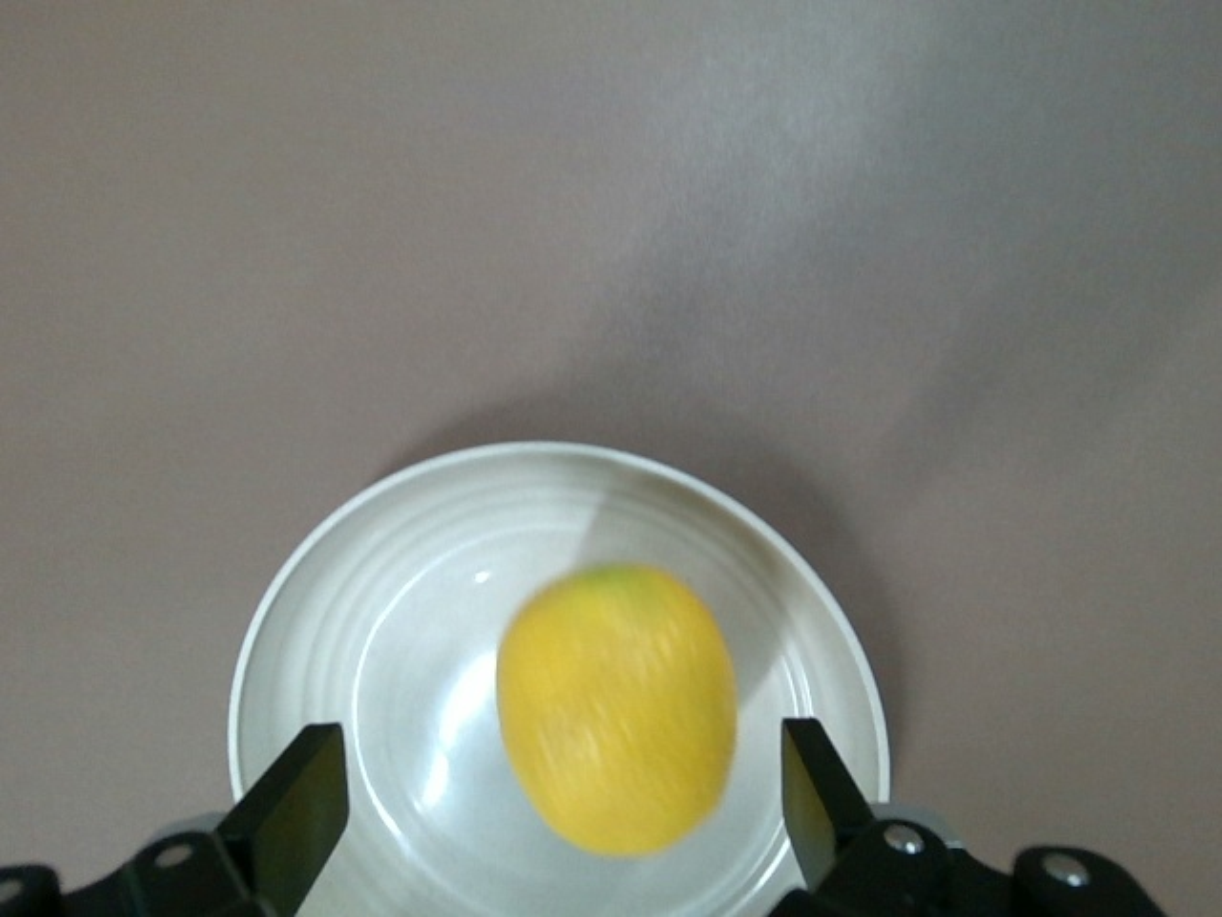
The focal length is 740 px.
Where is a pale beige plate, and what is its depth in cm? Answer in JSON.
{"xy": [371, 631], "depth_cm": 24.4}
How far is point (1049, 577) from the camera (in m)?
0.23
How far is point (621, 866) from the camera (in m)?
0.25
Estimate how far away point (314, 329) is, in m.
0.24
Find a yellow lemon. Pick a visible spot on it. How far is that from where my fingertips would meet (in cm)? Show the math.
Where the fingertips would meet: pixel (566, 730), depth ≈ 16.4 cm
Yellow lemon: pixel (619, 707), depth ≈ 18.4 cm
Forward = object depth − fingertip depth = 18.4 − 16.4 = 2.0 cm
Right of the fingertips ≈ 1.2 cm
Down from the fingertips ≈ 0.2 cm
Distance = √(forward² + right² + down²) = √(2.0² + 1.2² + 0.2²) = 2.3 cm
